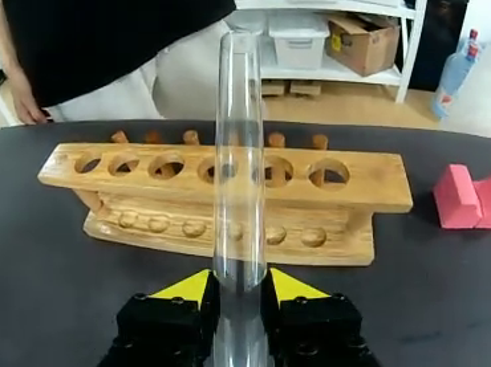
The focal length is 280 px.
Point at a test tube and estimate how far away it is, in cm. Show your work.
Pixel: (238, 194)
Opposite edges: (215, 245), (263, 245)
Size in pixels = 263 − 215 = 48 px
Physical size ≈ 1.7 cm
Depth = focal length × physical size / size in pixels = 280 × 1.7 / 48 = 9.9 cm
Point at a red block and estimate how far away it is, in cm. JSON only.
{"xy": [475, 196], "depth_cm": 17.5}
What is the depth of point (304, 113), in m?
1.467
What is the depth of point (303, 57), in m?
1.376
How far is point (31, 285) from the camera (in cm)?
18.8
